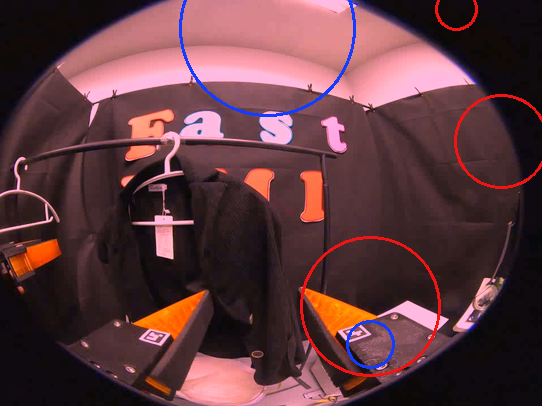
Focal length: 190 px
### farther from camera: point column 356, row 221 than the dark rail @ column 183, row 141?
Yes

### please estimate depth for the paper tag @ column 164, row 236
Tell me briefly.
I'd estimate 29.9 centimetres.

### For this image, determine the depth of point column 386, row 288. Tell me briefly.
Around 116.1 centimetres.

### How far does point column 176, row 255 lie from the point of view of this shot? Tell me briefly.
Roughly 29.5 centimetres.

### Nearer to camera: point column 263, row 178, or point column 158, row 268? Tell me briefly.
Point column 158, row 268 is nearer.

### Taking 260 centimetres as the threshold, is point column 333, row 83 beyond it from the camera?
No

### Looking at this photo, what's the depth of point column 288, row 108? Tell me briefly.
Point column 288, row 108 sits about 102.9 centimetres away.

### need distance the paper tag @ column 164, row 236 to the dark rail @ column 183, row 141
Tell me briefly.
It's about 21.8 centimetres.

